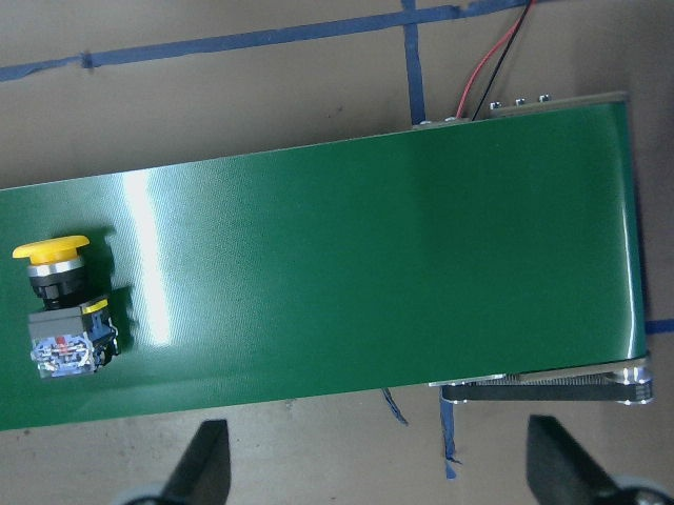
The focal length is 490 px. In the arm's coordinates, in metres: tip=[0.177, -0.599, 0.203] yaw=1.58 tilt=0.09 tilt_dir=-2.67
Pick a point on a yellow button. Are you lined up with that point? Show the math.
Yellow button: pixel (55, 249)
Spot straight below the gripper: (369, 341)
Offset right in the picture: about -0.181 m
Offset up in the picture: about 0.060 m
Picture right, in the arm's axes = (cos(yaw), sin(yaw)) = (cos(1.58), sin(1.58)) = (-0.009, 1.000)
Picture up, in the arm's axes = (-sin(yaw), cos(yaw)) = (-1.000, -0.009)
Move = offset right * picture right + offset up * picture up = -0.181 * (-0.009, 1.000) + 0.060 * (-1.000, -0.009) = (-0.058, -0.182) m
New position = tip + move = (0.177, -0.599) + (-0.058, -0.182) = (0.119, -0.781) m
Length of the move = sqrt((-0.058)^2 + (-0.182)^2) = 0.191 m
Lined up (within 0.02 m)? 0.191 >= 0.02, so no
